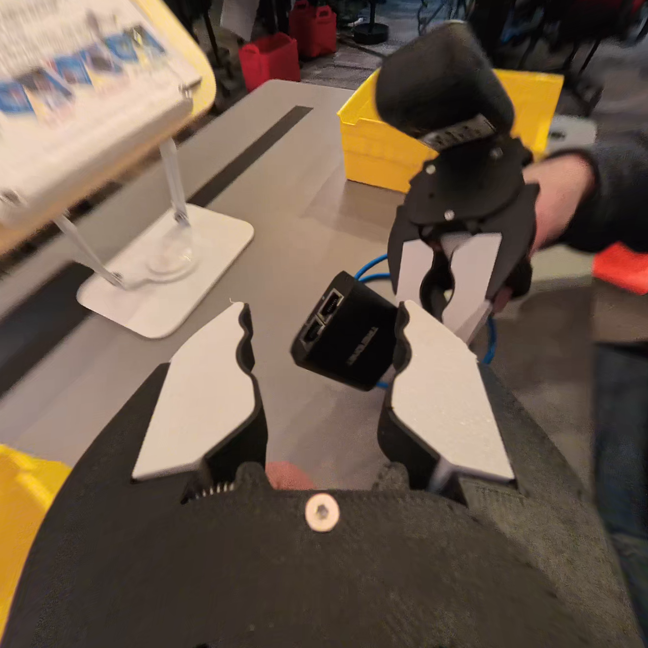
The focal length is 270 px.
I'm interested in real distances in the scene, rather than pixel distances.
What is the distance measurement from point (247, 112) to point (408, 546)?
0.827m

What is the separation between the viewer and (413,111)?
0.131m

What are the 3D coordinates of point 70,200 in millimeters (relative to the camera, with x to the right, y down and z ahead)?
(-218, -106, 233)

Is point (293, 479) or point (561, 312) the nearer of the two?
point (293, 479)

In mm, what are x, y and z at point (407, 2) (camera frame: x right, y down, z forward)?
(1059, -4082, 3448)

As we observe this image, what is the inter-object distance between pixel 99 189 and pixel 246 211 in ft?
6.379

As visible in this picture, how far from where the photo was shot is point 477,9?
5.421 feet

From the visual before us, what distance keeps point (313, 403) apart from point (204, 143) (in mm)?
604

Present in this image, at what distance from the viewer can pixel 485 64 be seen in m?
0.126

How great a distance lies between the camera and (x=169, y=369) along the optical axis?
0.085 m

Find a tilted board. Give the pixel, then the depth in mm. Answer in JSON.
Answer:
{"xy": [70, 87], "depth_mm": 236}

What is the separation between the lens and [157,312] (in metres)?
0.355

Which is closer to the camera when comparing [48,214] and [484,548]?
[484,548]

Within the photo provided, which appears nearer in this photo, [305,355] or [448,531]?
[448,531]

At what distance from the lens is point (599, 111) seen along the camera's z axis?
192.1cm

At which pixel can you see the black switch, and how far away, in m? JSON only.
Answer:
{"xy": [347, 347], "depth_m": 0.139}

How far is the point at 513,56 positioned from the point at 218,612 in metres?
3.621

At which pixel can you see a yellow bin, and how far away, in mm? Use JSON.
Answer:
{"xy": [378, 151], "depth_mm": 409}

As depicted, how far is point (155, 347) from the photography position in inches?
13.14

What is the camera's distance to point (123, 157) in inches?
10.06
